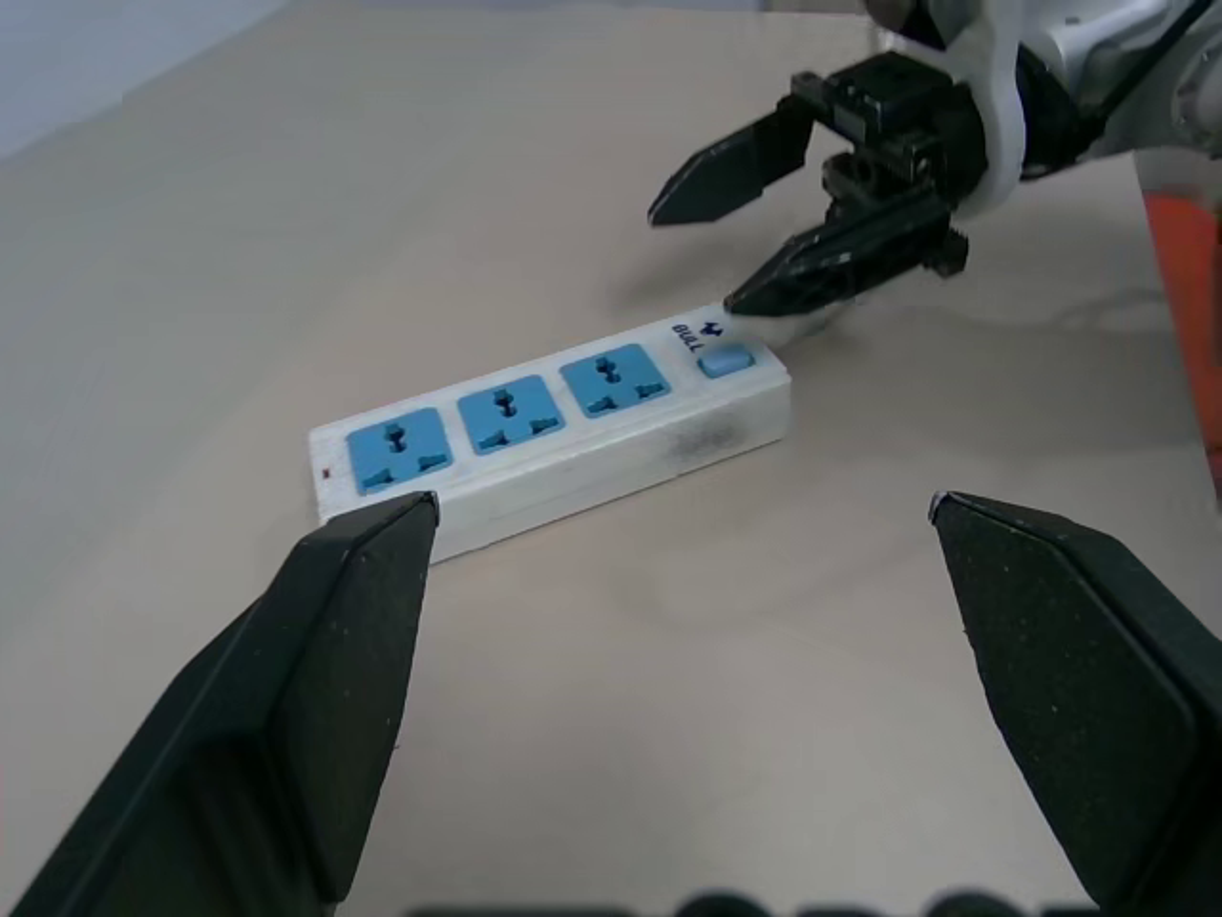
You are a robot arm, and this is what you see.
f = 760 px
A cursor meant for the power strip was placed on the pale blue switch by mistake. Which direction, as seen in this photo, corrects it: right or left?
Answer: left
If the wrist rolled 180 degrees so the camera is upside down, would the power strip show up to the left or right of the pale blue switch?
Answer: right
